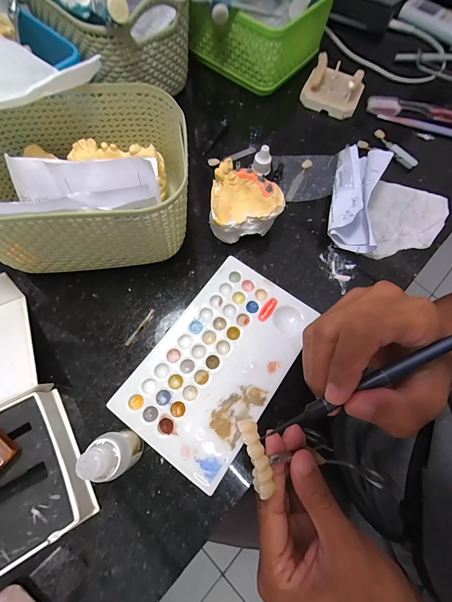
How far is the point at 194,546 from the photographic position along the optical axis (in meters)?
0.178

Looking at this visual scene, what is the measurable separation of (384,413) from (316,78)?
36.2cm

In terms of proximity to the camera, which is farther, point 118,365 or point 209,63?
point 209,63

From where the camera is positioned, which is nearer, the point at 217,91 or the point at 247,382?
the point at 247,382

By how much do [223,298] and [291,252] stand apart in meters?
0.083

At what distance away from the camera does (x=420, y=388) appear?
15.2cm

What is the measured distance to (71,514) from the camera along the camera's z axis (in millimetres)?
161

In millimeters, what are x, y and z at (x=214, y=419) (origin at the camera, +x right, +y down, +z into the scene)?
(-8, 85, 195)

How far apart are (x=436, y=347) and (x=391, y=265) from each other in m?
0.134

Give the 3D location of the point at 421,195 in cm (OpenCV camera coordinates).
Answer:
(20.5, -11.1, 28.9)

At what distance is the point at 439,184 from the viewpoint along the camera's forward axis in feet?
0.983

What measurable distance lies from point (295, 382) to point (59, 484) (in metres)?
0.171

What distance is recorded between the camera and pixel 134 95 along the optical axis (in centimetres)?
20.9

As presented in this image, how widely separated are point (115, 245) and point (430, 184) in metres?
0.327

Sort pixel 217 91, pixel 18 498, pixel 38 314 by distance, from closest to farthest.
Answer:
1. pixel 18 498
2. pixel 38 314
3. pixel 217 91

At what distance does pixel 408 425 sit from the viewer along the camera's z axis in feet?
0.445

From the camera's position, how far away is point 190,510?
18.5 centimetres

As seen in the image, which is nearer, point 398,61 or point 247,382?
point 247,382

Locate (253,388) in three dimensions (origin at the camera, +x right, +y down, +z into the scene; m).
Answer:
(0.020, 0.065, 0.204)

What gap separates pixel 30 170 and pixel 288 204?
216 millimetres

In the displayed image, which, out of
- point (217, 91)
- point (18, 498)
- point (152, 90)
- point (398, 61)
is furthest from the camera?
point (398, 61)

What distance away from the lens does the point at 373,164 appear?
0.258m

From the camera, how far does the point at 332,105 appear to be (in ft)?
1.048
